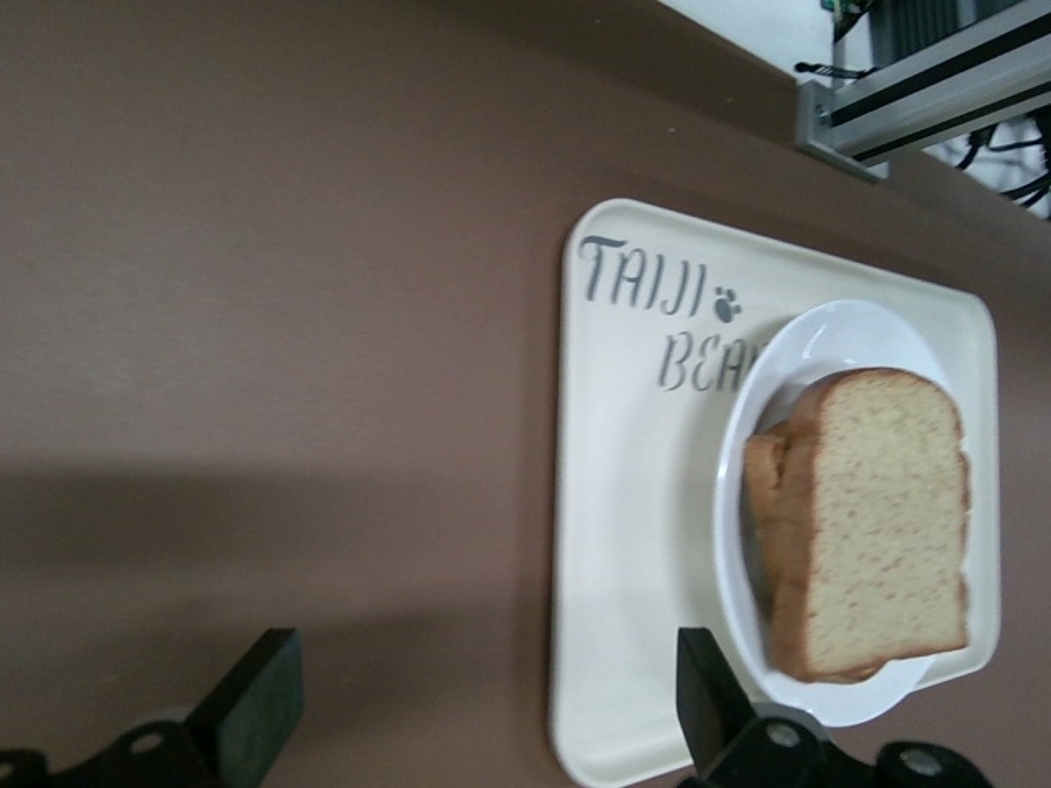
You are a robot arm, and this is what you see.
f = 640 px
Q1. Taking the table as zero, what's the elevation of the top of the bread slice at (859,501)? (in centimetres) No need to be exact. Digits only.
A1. 7

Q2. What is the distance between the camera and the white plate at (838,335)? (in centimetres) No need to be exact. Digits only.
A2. 35

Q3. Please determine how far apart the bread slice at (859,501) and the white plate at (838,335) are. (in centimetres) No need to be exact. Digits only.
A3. 10

